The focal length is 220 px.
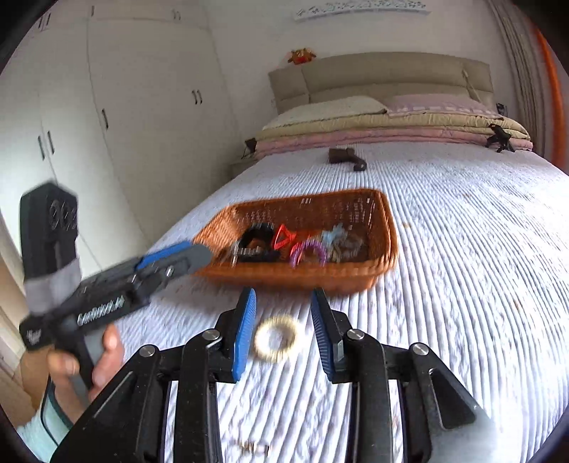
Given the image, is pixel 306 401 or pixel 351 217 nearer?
pixel 306 401

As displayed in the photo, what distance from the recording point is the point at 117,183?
92.5 centimetres

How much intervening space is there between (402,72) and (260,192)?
4.909 ft

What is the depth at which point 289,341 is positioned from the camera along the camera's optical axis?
0.690 feet

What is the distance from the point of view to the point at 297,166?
801 millimetres

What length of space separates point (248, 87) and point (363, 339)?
85.27 inches

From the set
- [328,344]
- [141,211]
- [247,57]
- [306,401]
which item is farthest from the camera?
[247,57]

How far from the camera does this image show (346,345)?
7.7 cm

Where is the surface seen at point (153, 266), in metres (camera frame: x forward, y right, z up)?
(0.129, -0.088, -0.020)

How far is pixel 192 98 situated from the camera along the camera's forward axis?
1.365 metres

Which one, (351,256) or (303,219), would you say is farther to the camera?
(303,219)

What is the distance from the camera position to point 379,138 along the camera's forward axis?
0.941 m

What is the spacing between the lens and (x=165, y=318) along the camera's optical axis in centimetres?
27.6

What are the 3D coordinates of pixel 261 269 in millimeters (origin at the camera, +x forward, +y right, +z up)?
(227, -23, -34)

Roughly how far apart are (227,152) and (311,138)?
1.025 metres

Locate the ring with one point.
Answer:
(276,337)

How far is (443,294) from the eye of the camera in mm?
198

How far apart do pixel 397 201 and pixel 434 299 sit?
26.0cm
